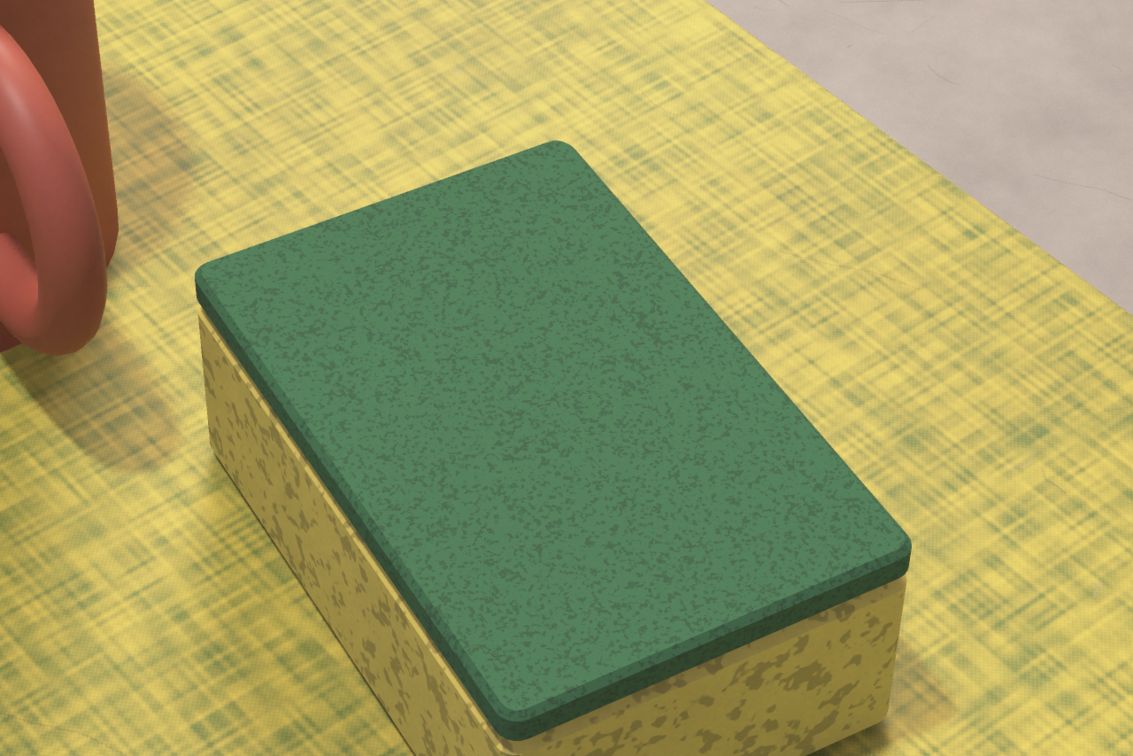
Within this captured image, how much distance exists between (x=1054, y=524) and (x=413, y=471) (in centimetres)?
10.8

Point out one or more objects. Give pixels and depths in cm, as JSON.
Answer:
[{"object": "sponge", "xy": [546, 479], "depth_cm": 42.1}]

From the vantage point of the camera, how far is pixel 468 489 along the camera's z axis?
0.419m

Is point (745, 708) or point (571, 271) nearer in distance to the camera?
point (745, 708)

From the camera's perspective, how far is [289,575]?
458 millimetres

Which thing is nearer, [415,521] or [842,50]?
[415,521]

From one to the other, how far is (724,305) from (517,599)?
0.110 m

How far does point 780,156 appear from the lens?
529 mm

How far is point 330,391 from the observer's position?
1.417ft

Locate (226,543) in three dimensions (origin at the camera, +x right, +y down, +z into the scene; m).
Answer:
(-0.052, 0.025, 0.463)

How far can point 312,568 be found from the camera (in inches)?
17.58

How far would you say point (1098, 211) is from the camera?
145.2 centimetres

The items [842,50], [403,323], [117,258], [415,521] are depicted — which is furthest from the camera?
[842,50]

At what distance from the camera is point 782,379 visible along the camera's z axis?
19.28 inches

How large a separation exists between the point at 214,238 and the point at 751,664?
5.71 inches

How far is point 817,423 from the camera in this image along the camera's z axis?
1.584 ft

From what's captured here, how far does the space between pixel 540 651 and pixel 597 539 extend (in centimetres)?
2.1

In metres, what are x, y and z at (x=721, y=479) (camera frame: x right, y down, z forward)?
(0.021, 0.014, 0.421)
